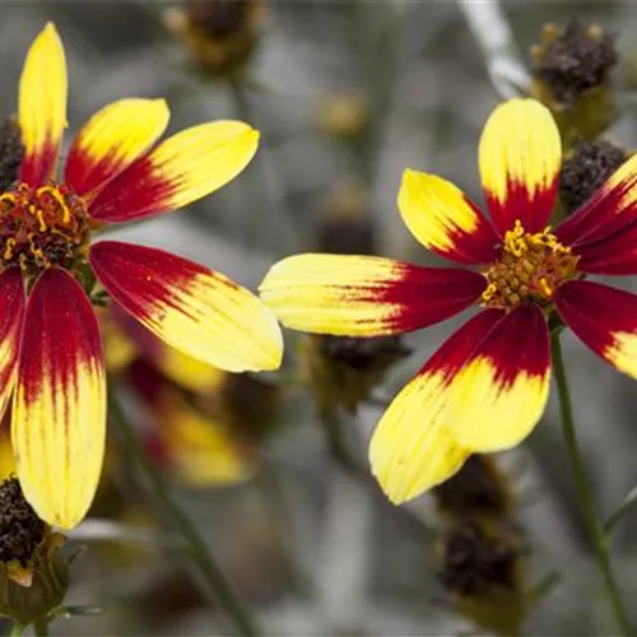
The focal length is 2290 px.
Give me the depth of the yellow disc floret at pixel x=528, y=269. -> 17 centimetres.
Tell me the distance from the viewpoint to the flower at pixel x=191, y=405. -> 24 centimetres.
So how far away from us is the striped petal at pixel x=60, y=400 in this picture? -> 16 centimetres.
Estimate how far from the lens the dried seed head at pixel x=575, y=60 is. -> 19 centimetres.
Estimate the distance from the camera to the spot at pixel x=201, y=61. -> 23 centimetres.
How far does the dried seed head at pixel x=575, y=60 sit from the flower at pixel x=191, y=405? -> 7 centimetres.
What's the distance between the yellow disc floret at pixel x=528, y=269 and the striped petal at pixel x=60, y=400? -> 4 centimetres.
